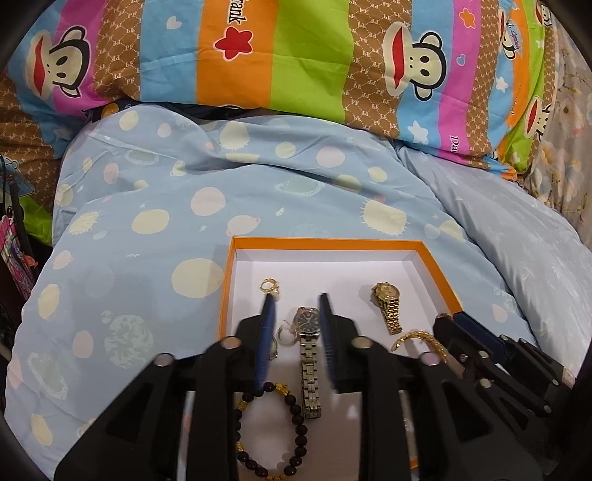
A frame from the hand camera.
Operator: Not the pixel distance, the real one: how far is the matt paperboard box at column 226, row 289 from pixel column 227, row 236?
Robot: 9 centimeters
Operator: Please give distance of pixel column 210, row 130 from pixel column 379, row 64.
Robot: 36 centimeters
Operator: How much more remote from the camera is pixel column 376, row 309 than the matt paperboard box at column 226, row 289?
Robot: 3 centimeters
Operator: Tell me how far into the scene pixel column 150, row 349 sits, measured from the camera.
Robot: 14 centimeters
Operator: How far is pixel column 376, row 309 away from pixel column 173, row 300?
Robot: 18 centimeters
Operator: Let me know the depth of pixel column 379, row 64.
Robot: 33 centimeters
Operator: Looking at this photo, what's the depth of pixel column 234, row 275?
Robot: 20 centimeters
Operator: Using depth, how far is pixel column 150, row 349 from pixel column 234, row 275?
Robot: 10 centimeters
